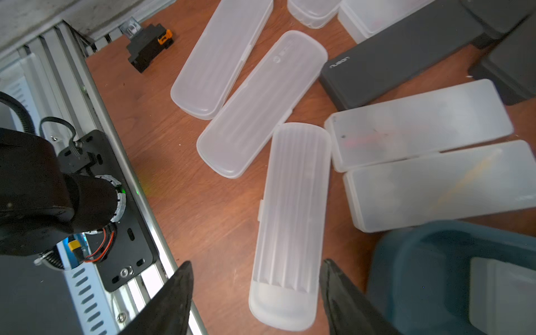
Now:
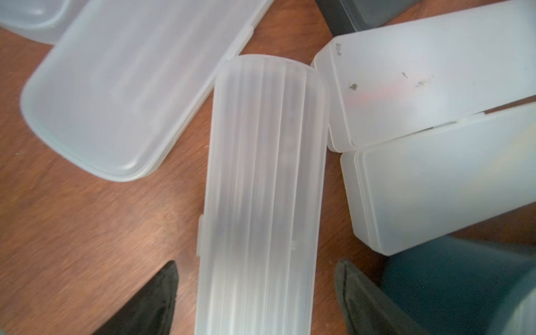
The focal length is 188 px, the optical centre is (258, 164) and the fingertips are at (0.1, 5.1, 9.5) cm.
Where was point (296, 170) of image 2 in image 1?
[313, 180]
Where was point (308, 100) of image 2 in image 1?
[320, 143]
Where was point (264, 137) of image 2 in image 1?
[295, 160]
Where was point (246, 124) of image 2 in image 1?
[286, 153]
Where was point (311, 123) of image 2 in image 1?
[319, 154]
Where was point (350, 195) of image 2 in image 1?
[348, 198]
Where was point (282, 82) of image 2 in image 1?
[305, 134]
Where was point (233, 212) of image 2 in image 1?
[277, 201]
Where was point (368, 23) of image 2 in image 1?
[351, 106]
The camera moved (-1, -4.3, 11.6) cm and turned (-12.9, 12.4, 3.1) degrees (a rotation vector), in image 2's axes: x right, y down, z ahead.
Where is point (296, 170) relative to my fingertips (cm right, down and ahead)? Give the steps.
Match in image 1: (313, 180)
Lens distortion: small, but non-square pixels can throw off triangulation
Depth by eye ≈ 11.2 cm
Right of the camera = (x - centre x) × depth / focal length = (296 - 258) × 11.2 / 188 = 2.3 cm
Down from the camera = (y - centre y) × depth / focal length = (170 - 164) × 11.2 / 188 = 0.4 cm
From the fingertips = (right, down, depth) - fingertips = (2.3, 0.4, 11.2) - (0.1, 5.1, 9.5) = (2.2, -4.7, 1.7) cm
Would closing now pinch that exact spot? no
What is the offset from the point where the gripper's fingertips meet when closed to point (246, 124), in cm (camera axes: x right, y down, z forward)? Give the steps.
Match in image 1: (286, 153)
Lens distortion: small
With the camera's turn undone = (286, 153) rotated by (12.9, -12.4, -3.1) degrees = (243, 109)
Shift in y = 109 - 124 = -15 px
Pixels from centre = 109 - 164 = -55 px
Depth = (focal length × move down - pixels from centre × move ahead) / shift = (188 × (-4.3) - (-55) × 11.6) / (-15) = (-808.4 - (-638)) / (-15) = -170.4 / (-15) = 11.4 cm
Right of the camera ≈ -0.8 cm
Down from the camera ≈ -2.2 cm
From the fingertips = (right, down, depth) - fingertips = (-0.8, -2.2, 11.4) - (0.1, 5.1, 9.5) = (-0.9, -7.3, 1.9) cm
Would closing now pinch that exact spot? no
